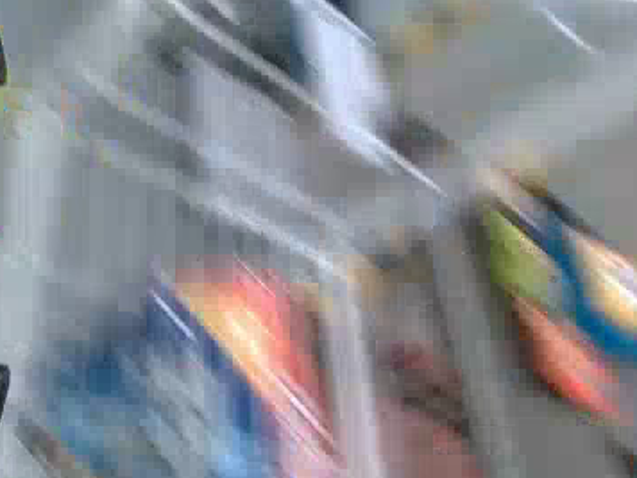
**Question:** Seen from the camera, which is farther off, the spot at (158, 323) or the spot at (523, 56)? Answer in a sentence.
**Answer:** Given the spot at (158, 323) and the spot at (523, 56), the farther one from the lens is the spot at (523, 56).

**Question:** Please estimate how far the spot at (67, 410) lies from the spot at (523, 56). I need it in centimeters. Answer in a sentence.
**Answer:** The Euclidean distance from the spot at (67, 410) to the spot at (523, 56) measures 155.5 cm.

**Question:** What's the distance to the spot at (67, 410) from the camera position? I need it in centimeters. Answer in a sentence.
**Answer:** The camera is separated from the spot at (67, 410) by 45.5 cm.

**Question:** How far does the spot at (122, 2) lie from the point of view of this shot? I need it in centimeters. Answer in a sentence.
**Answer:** The estimated depth of the spot at (122, 2) from the camera is 35.1 cm.

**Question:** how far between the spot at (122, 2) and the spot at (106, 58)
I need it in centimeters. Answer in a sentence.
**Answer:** The direct distance between the spot at (122, 2) and the spot at (106, 58) works out to 3.9 cm.

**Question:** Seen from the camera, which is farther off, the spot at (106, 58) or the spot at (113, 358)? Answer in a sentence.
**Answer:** Of the spot at (106, 58) and the spot at (113, 358), the camera is farther from the spot at (113, 358).

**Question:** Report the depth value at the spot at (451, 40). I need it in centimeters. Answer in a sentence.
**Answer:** The camera is separated from the spot at (451, 40) by 197.5 cm.

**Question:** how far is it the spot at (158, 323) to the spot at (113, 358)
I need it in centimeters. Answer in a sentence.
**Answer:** The direct distance between the spot at (158, 323) and the spot at (113, 358) works out to 3.8 cm.

